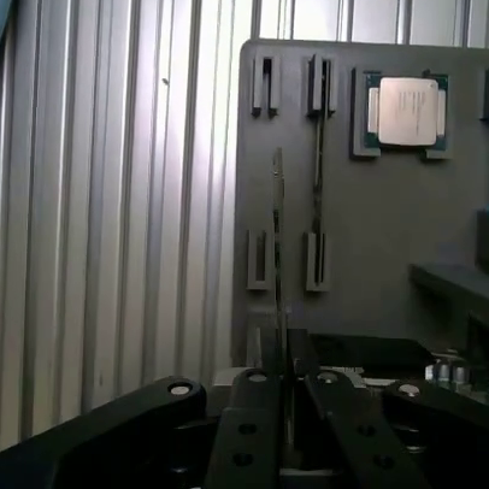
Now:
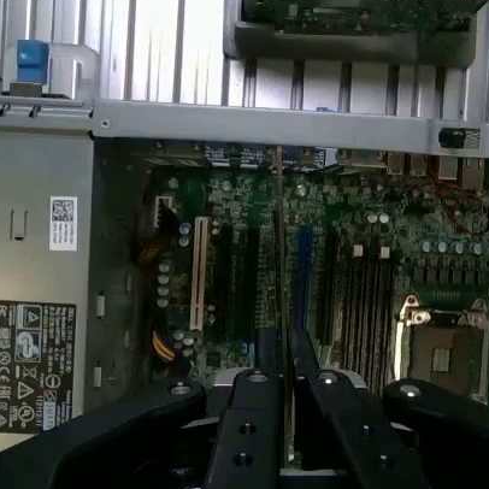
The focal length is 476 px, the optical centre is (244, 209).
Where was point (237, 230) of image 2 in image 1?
out of view
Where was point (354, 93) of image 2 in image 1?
hidden
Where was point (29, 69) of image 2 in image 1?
out of view
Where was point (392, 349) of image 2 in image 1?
out of view
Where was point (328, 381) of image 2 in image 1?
on the gripper
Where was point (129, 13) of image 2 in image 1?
[117, 317]
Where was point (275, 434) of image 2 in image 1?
on the gripper
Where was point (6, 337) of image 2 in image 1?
out of view
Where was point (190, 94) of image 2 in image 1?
hidden
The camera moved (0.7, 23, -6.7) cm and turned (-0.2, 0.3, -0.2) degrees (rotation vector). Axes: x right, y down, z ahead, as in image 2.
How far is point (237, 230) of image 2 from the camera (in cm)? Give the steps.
Same point in image 1: out of view, so can't triangulate
Depth by eye ≈ 37.5 cm
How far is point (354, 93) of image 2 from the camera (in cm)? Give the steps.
Same point in image 1: hidden, so can't triangulate
Depth by eye ≈ 39.2 cm
